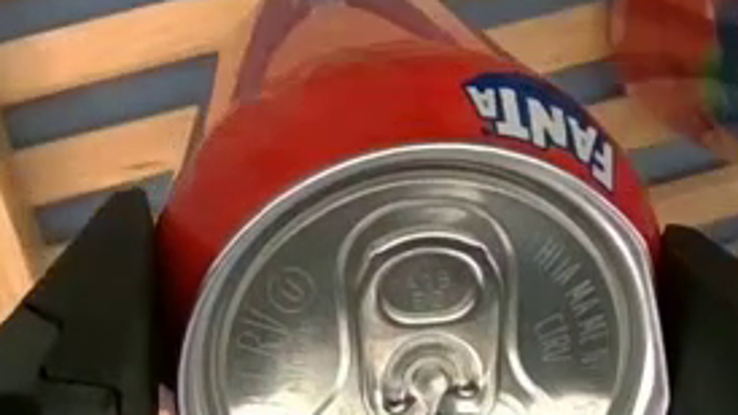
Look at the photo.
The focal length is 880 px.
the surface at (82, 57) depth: 21 cm
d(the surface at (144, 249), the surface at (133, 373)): 2 cm
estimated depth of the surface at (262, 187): 9 cm
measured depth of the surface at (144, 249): 9 cm
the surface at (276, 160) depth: 9 cm
